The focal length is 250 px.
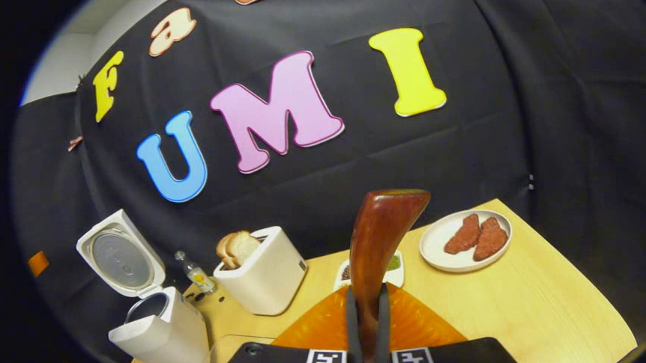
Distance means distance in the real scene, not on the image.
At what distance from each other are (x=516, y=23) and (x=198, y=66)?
1032 millimetres

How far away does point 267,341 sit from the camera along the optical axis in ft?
1.272

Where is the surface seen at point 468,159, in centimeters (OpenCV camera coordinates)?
(42.8, -7.4, 61.9)

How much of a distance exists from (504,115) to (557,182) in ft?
1.016

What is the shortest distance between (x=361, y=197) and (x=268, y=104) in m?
0.413

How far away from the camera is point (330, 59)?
0.596 m

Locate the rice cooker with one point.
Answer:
(162, 330)

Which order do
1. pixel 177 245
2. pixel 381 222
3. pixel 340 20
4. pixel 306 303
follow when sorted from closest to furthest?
pixel 381 222 < pixel 306 303 < pixel 340 20 < pixel 177 245

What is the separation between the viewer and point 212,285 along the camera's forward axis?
0.689m

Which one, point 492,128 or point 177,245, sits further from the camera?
point 177,245

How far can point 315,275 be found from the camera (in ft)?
1.905

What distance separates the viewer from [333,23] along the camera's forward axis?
22.11 inches

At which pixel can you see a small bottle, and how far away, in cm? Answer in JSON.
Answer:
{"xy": [193, 272], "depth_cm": 65.3}

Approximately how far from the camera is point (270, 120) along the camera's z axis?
2.199 feet

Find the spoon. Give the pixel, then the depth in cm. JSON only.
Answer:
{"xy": [379, 233], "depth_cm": 10.4}

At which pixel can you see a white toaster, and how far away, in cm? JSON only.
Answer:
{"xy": [263, 270], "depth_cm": 47.9}

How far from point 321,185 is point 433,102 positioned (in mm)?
423

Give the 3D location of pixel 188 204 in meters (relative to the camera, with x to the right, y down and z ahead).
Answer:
(-0.513, 0.098, 0.802)

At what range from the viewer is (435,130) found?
61.1 cm

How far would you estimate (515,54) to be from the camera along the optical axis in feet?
1.480

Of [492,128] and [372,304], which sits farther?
[492,128]
